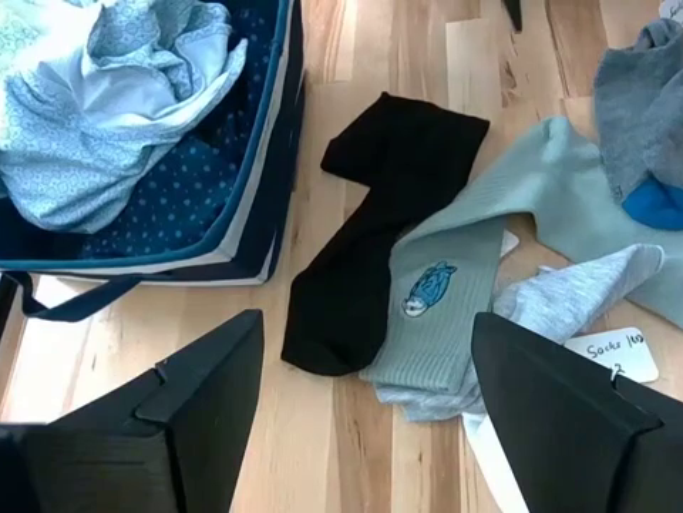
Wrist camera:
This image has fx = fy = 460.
From the camera's viewpoint, the farther of the point at (498,401) and the black sock seen at (366,244) is the black sock seen at (366,244).
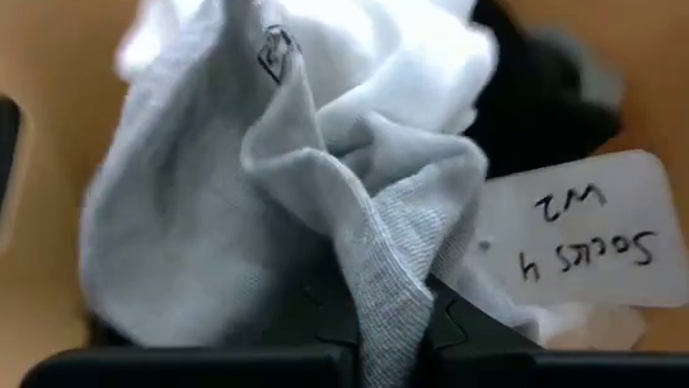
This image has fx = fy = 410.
From the camera's viewpoint, the farther of the point at (81,368) and the point at (41,19) is the point at (41,19).
